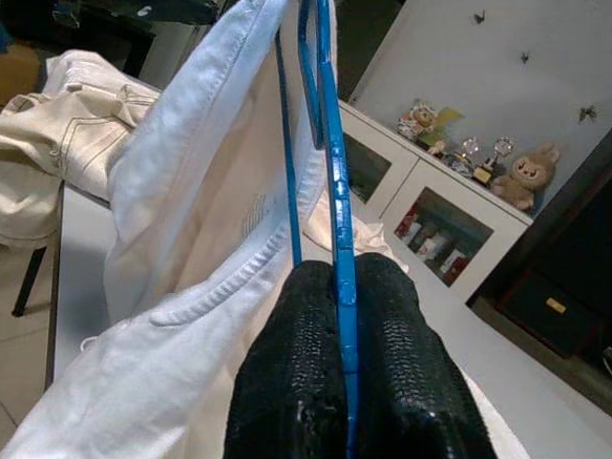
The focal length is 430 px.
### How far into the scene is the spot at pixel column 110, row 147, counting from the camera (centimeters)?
48.0 cm

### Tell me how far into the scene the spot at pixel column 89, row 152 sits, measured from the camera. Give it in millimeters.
449 mm

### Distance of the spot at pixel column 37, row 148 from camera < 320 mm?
no

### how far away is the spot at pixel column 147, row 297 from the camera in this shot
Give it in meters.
0.242 m

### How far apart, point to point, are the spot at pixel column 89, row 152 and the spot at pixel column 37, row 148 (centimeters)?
5.2 cm

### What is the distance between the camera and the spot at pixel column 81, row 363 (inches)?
8.8 in

